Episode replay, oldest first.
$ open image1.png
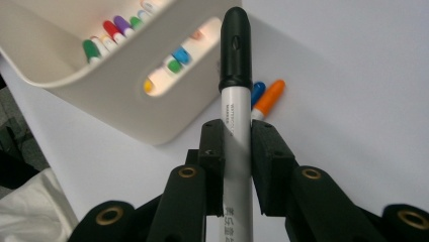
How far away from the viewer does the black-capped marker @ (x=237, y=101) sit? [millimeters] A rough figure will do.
Close to 101 mm.
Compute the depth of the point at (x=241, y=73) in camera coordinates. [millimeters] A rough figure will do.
105 mm or so.
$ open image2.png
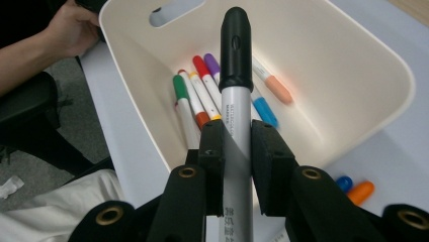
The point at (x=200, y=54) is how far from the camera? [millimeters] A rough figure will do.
The point at (x=200, y=54) sits about 352 mm away.
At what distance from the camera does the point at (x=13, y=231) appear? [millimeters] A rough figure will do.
Depth: 309 mm.
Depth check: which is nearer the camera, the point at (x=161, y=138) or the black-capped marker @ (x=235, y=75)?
I'd say the black-capped marker @ (x=235, y=75).
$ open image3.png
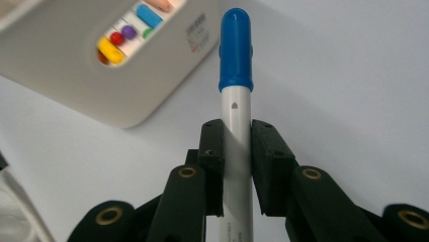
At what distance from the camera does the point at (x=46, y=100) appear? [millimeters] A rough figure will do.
269 mm from the camera.
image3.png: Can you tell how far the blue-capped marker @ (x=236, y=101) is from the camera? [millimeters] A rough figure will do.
The blue-capped marker @ (x=236, y=101) sits about 100 mm away.
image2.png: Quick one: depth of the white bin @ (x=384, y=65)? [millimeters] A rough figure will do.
Roughly 165 mm from the viewpoint.
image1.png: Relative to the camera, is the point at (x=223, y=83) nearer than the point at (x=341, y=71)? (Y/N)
Y.
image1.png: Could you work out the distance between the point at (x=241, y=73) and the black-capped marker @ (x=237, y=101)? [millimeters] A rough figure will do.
About 15 mm apart.
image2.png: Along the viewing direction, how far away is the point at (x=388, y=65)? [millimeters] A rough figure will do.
It's roughly 161 mm from the lens.
